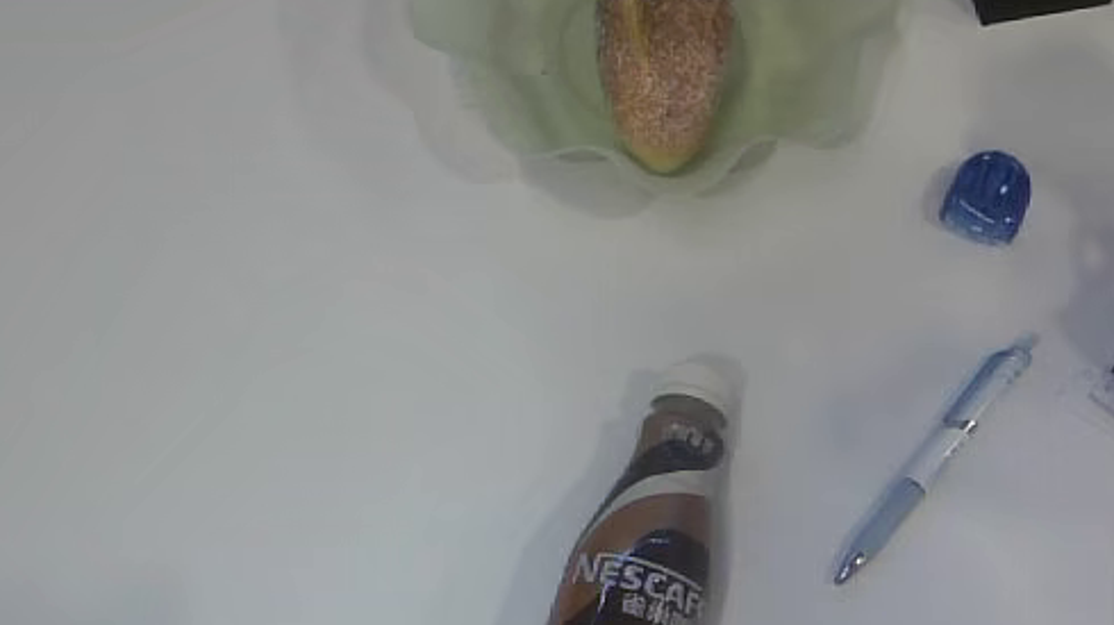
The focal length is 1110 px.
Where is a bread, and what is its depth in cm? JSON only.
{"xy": [667, 17], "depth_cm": 48.1}
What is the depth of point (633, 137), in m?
0.50
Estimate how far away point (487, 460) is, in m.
0.48
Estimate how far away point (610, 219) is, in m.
0.52
